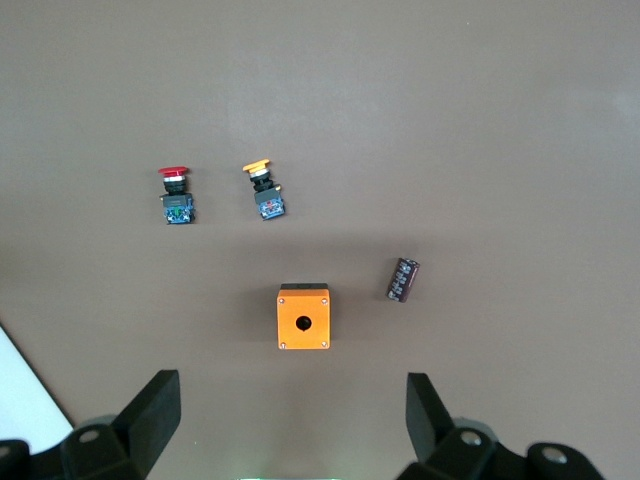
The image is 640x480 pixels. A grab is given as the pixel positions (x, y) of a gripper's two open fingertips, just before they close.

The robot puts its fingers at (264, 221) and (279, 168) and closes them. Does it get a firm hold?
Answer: Yes

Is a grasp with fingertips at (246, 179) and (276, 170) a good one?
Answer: Yes

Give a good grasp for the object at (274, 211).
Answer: [[248, 195], [287, 182]]

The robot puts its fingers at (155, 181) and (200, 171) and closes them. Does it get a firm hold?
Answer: Yes

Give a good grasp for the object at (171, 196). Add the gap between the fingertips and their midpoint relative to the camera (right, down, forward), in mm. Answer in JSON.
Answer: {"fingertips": [[158, 197], [201, 192]], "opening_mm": 62, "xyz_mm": [-204, -66, 553]}

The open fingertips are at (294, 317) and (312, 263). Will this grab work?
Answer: No

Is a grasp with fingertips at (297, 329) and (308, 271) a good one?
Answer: No

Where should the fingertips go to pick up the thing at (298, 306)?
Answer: [[272, 315], [334, 314]]

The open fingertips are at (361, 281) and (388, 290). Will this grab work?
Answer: No

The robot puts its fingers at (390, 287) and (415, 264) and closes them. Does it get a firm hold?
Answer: No

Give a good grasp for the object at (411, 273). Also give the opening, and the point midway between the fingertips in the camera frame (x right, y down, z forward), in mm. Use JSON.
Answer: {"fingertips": [[387, 272], [415, 282]], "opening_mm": 45, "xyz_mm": [119, 54, 584]}

